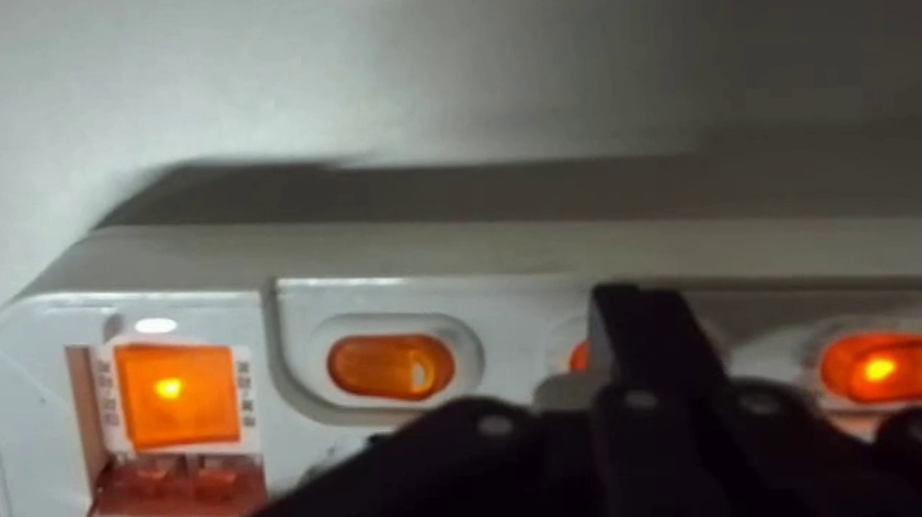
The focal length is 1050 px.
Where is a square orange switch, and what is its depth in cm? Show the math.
Position in the image: (179, 399)
Edge pixels: (119, 398), (235, 388)
Apparent size = √((235 − 119)² + (398 − 388)²) = 116 px
Actual size ≈ 2.1 cm
Depth = focal length × actual size ÷ apparent size = 1050 × 2.1 ÷ 116 = 19.0 cm
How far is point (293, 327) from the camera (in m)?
0.18
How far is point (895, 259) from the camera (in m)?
0.18
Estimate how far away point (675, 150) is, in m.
0.20
